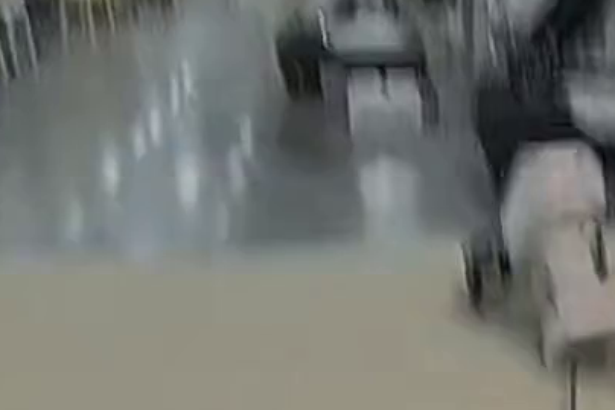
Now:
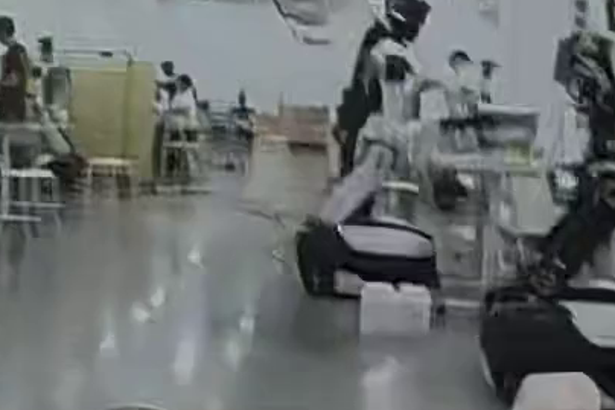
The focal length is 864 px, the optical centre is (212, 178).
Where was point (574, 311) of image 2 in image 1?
[569, 88]
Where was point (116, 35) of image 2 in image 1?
out of view
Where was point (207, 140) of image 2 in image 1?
out of view
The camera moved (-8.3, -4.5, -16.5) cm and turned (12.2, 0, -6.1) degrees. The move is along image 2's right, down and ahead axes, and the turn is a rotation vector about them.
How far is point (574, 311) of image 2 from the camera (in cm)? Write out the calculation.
Same point in image 1: (569, 88)
Lens distortion: too large to triangulate
Depth by eye ≈ 265.0 cm
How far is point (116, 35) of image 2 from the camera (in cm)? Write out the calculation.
Same point in image 1: out of view, so can't triangulate
Depth by eye ≈ 816.1 cm
